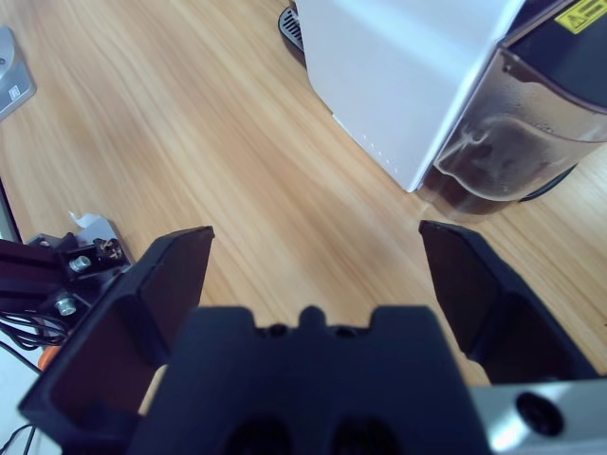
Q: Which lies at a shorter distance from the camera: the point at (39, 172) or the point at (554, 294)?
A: point at (554, 294)
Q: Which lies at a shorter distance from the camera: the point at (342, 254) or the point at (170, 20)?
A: point at (342, 254)
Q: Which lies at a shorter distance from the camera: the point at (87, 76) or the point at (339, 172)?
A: point at (339, 172)
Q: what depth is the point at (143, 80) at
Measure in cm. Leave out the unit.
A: 37.1
